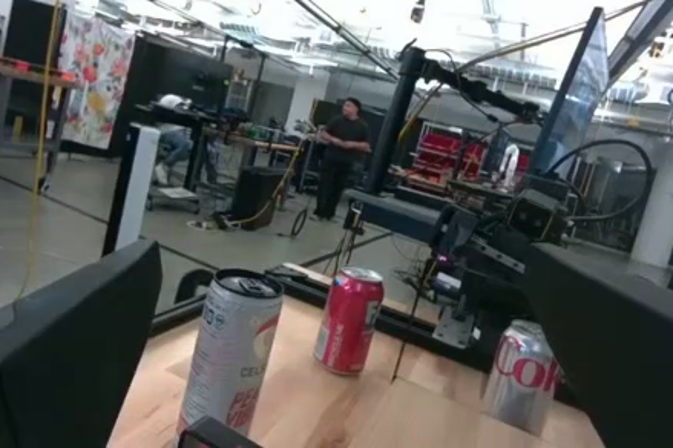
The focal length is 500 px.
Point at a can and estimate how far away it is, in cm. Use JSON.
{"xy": [354, 296], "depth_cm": 59.0}
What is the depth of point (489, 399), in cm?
55.9
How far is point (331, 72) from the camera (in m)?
5.271
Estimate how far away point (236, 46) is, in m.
5.216
